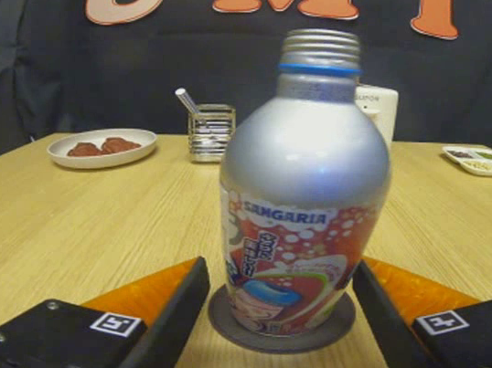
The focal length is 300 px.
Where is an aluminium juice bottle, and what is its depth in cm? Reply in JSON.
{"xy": [306, 187], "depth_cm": 9.9}
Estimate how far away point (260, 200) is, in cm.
10.5
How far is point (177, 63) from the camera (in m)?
0.69
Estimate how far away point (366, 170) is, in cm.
10.3
